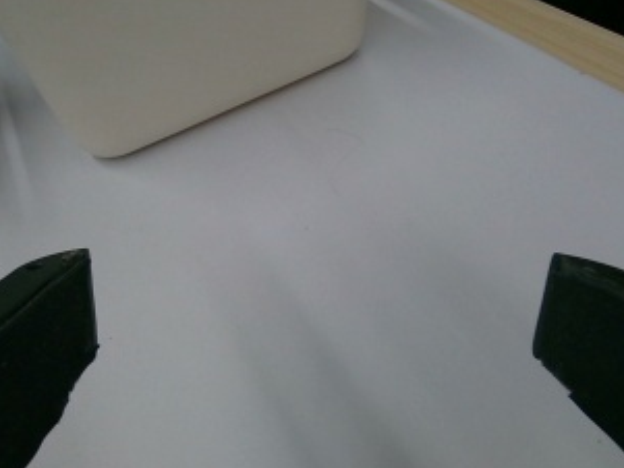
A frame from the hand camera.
Operator: What's the range from the camera to the bin at pixel (173, 44), in mm?
Robot: 268mm
Operator: Pick the nearer of the spot at pixel (256, 127) and the spot at pixel (540, 191).
Robot: the spot at pixel (540, 191)
Operator: Report the depth value at the spot at pixel (133, 195). Measure in mm.
Robot: 293mm
Operator: Tell me how far into the scene the spot at pixel (291, 328) sits, measured from the camera. Measure in mm.
Robot: 232mm
Operator: If I'm looking through this camera, how far away is the spot at pixel (1, 154), in mm?
Robot: 325mm
Operator: Determine the distance from the spot at pixel (540, 191) to the bin at pixel (173, 44). Measure in mm.
Robot: 238mm
Operator: Is the spot at pixel (527, 253) farther from the camera than the spot at pixel (260, 390)? Reply YES or NO.
Robot: YES
